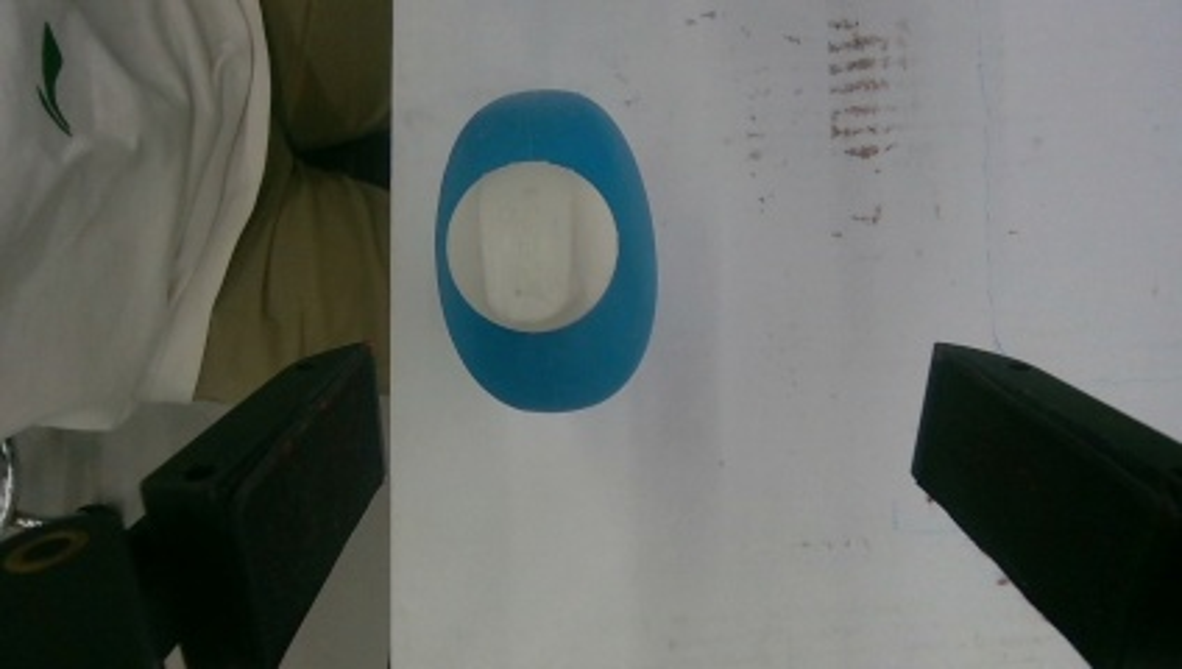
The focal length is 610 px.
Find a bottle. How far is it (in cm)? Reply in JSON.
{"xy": [558, 358], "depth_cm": 13.5}
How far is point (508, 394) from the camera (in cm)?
14.5
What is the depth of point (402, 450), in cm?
31.0
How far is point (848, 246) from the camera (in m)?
0.307
